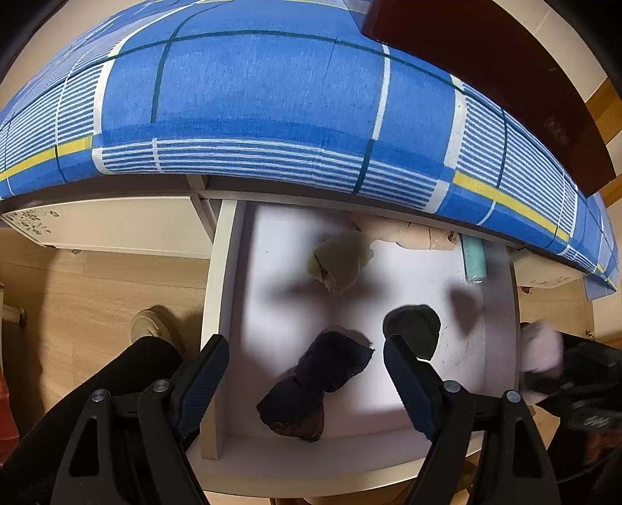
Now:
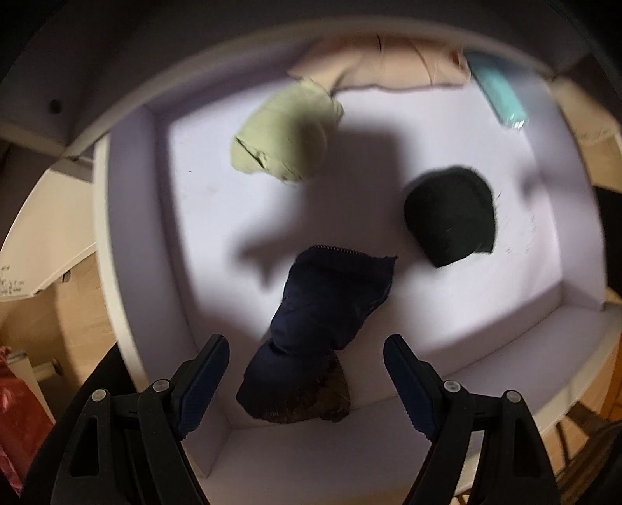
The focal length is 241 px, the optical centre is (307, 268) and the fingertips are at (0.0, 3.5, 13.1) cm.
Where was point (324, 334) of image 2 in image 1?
[325, 380]
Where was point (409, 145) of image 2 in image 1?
[402, 285]
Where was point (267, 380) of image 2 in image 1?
[282, 400]
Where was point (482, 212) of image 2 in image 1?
[429, 337]
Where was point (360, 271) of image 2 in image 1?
[353, 352]
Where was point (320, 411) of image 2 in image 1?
[301, 434]
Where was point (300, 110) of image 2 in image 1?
[354, 251]
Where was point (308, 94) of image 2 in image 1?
[362, 243]
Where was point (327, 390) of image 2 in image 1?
[309, 420]
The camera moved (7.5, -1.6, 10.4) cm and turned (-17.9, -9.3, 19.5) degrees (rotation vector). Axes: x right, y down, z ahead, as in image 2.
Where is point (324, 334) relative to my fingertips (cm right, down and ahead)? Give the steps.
In image 1: (325, 380)
Lens distortion: too large to triangulate
Depth by eye ~ 15.0 cm
Right of the camera = (x - centre x) * depth / focal length = (324 - 307) * 15.0 / 241 = 1.1 cm
Down from the camera = (y - centre y) * depth / focal length = (334 - 268) * 15.0 / 241 = 4.1 cm
Offset = (right, down, depth) - fingertips = (1.1, 4.1, 15.0) - (0.0, 3.5, 13.1) = (1.1, 0.6, 1.9) cm
Is that point where the fingertips would close? no
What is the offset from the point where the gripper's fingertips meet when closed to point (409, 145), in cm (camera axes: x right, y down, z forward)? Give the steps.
In image 1: (402, 285)
Lens distortion: too large to triangulate
Depth by eye ~ 15.8 cm
Right of the camera ~ 7.9 cm
Down from the camera ~ -9.7 cm
Offset = (right, down, depth) - fingertips = (7.9, -9.7, 15.8) - (0.0, 3.5, 13.1) = (7.9, -13.2, 2.7) cm
Is that point where the fingertips would close? no
